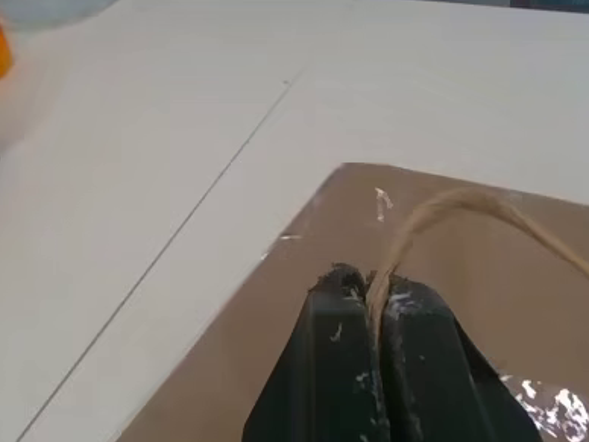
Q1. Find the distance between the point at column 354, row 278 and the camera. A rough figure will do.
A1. 3 inches

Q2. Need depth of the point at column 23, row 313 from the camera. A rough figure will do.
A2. 13 inches

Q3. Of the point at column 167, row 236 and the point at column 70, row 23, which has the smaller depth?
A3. The point at column 167, row 236

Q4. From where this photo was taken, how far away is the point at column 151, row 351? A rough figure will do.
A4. 12 inches

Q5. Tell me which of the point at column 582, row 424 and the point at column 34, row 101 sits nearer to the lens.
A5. The point at column 582, row 424

